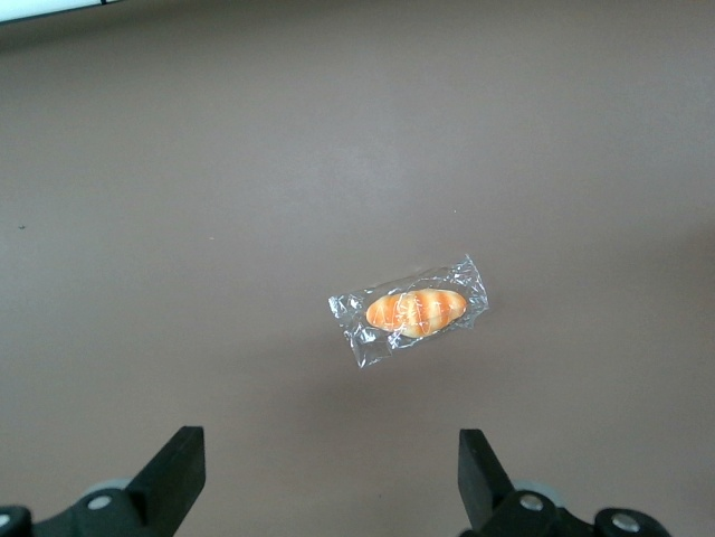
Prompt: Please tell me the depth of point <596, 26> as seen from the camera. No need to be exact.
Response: 56cm

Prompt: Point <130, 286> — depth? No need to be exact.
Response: 60cm

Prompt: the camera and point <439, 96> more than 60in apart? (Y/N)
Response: N

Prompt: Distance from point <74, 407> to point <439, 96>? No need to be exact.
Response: 67cm

